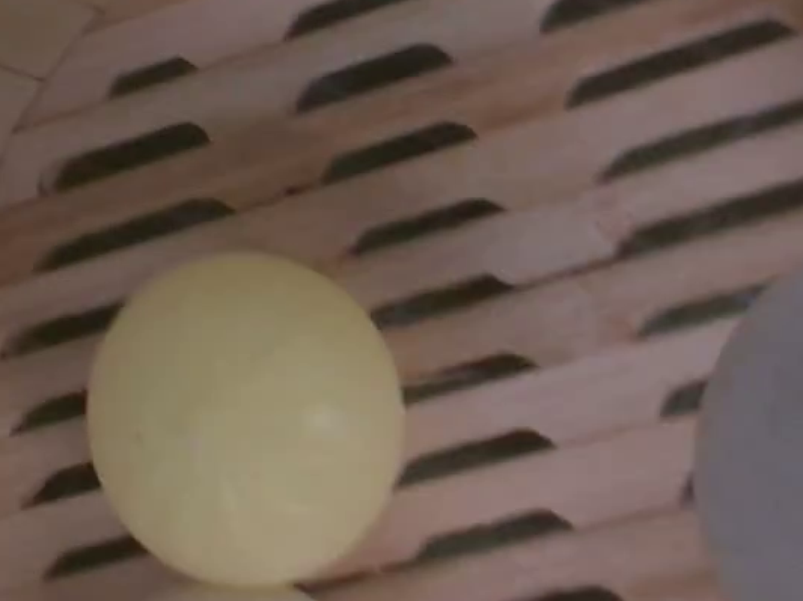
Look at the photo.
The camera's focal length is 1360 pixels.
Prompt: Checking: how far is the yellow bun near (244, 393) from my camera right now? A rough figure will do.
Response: 22 centimeters

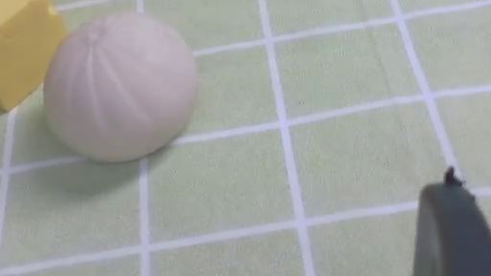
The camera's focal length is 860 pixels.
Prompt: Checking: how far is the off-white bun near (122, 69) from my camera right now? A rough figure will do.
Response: 27 centimeters

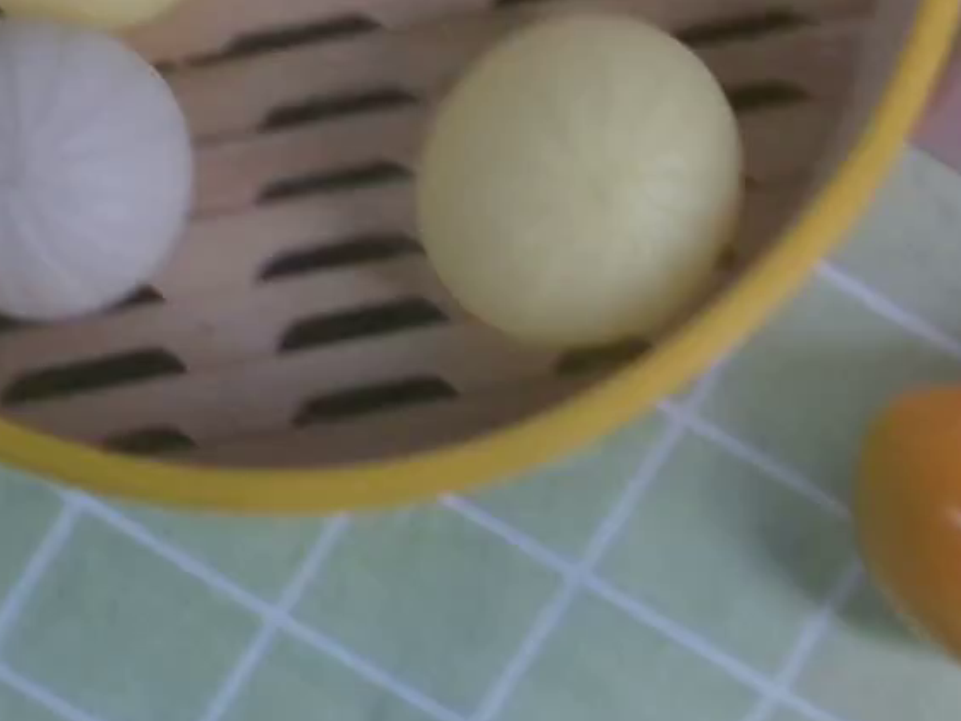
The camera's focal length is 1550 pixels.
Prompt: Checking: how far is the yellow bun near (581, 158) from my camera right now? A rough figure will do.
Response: 26 centimeters

